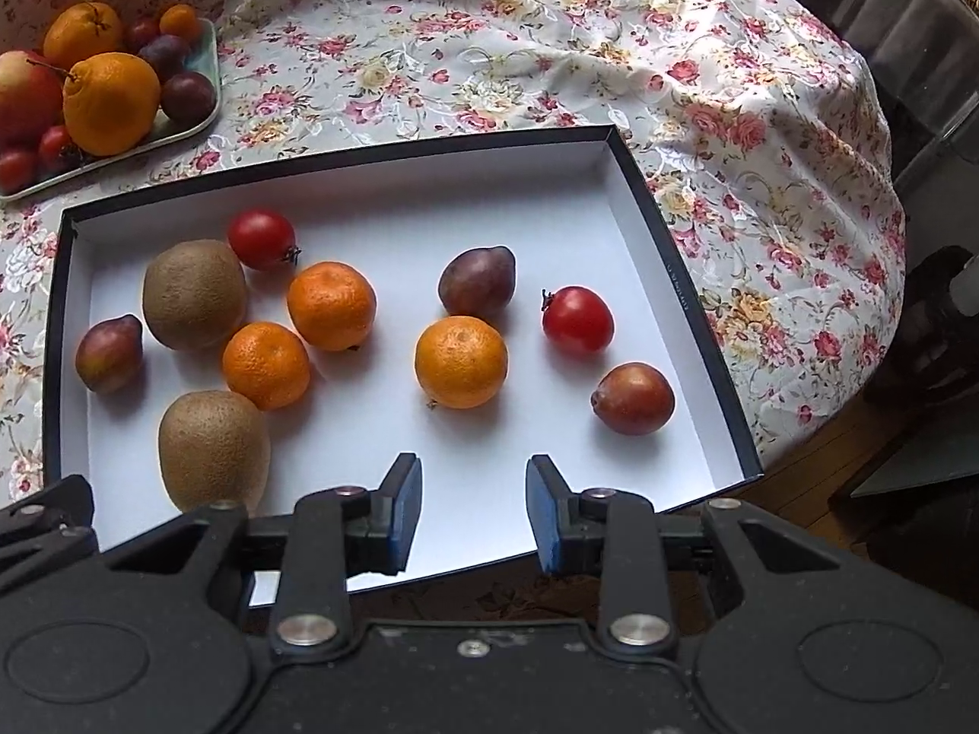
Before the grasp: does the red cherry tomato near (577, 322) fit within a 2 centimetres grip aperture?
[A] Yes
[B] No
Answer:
B
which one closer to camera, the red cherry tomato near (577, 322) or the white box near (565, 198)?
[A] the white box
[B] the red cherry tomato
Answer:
B
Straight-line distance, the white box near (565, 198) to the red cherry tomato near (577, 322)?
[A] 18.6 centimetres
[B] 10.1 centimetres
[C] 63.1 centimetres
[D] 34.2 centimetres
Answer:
B
